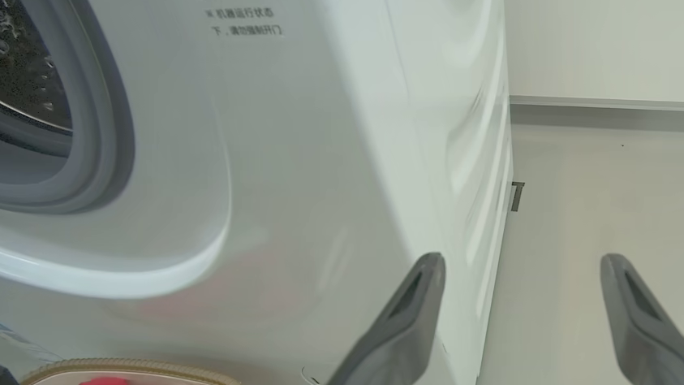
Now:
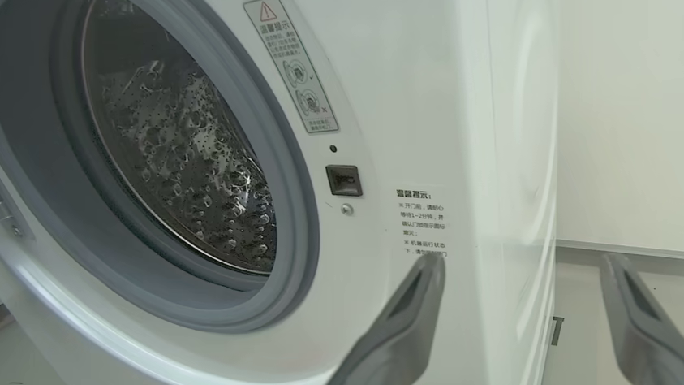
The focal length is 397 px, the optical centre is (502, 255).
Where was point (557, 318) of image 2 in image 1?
[516, 183]
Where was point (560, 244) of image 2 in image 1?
[513, 100]
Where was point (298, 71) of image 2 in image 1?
out of view
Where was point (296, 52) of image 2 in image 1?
out of view
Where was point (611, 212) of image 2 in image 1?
[572, 55]
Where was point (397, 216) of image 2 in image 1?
out of view
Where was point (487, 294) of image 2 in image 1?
[366, 103]
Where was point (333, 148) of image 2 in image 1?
out of view
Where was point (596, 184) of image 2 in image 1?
[554, 18]
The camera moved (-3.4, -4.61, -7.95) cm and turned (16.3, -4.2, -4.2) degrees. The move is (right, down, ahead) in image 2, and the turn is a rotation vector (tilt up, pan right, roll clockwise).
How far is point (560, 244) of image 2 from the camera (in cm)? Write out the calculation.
Match in image 1: (513, 100)
Lens distortion: small
Corrected for the turn = (513, 100) rotated by (-16.3, 4.2, 4.2) degrees = (547, 222)
Parallax in y = 222 − 244 = -22 px
Pixels from centre = 222 − 255 = -33 px
Depth = (focal length × move down − pixels from centre × move ahead) / parallax = (397 × (-4.61) − (-33) × (-7.95)) / (-22) = (-1830.17 − 262.35) / (-22) = -2092.52 / (-22) = 95.1 cm
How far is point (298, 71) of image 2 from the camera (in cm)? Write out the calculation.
Match in image 1: out of view, so can't triangulate
Estimated depth ≈ 24.0 cm
